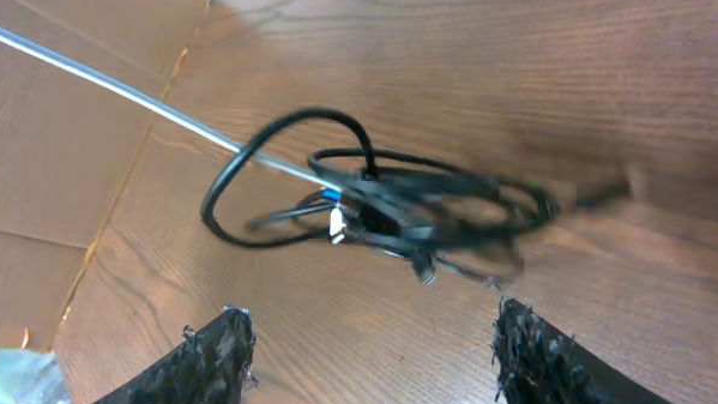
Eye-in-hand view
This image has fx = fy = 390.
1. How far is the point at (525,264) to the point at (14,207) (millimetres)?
approximately 860mm
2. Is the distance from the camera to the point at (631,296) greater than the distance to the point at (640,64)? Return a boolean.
false
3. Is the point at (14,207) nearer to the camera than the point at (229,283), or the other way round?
the point at (229,283)
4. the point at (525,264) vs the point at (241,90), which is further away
the point at (241,90)
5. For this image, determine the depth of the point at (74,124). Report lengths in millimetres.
approximately 734mm
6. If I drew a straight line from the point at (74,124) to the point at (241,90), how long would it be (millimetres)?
approximately 380mm
